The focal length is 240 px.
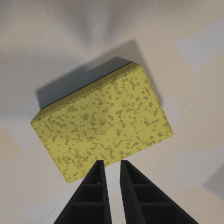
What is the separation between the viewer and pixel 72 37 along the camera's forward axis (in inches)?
7.88

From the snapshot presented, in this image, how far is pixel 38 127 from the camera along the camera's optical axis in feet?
0.587

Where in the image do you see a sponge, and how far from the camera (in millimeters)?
[102,122], 182 millimeters

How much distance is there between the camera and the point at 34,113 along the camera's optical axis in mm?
215

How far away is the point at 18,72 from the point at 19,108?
0.033 m

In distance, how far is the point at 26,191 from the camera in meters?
0.237

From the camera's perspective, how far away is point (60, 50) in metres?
0.202

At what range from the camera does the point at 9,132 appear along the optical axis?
0.717 ft

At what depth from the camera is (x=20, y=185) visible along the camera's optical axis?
0.768ft

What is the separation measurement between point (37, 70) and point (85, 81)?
43mm

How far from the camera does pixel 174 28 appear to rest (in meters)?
0.205

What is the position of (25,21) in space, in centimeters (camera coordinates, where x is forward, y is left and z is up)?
(19.4, 7.1, 7.5)

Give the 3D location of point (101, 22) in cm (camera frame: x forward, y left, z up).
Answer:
(19.9, 0.8, 7.4)
